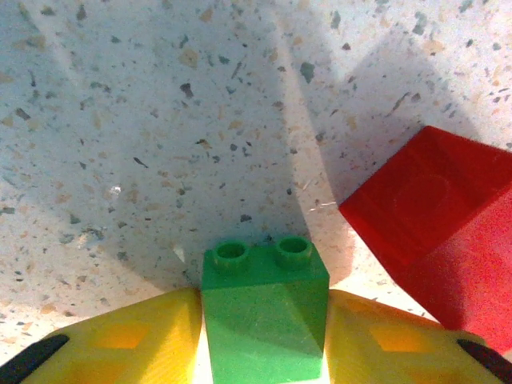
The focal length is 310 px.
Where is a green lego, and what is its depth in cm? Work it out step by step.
Pixel: (264, 294)
Opposite edges: (205, 316), (326, 306)
Span in pixels = √((326 − 205)² + (316 − 306)²) = 121 px
Real span ≈ 3.1 cm
Depth = focal length × real span / span in pixels = 310 × 3.1 / 121 = 7.9 cm
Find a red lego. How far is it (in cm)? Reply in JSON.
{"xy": [433, 212], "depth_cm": 6.5}
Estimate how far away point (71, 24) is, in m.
0.063
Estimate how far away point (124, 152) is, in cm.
7.4
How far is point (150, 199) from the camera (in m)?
0.079
